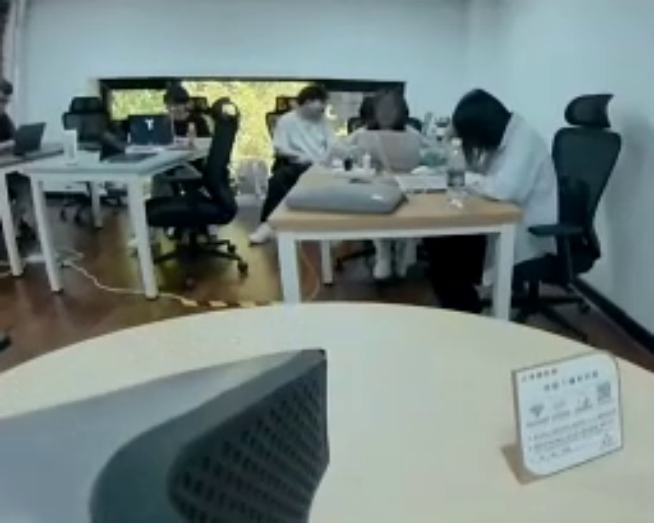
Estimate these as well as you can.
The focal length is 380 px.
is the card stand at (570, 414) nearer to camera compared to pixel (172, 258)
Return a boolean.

True

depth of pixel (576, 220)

About 1.44 m from the camera.

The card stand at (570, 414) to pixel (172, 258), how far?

2.91 m

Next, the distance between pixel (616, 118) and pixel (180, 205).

About 2.49 m apart.

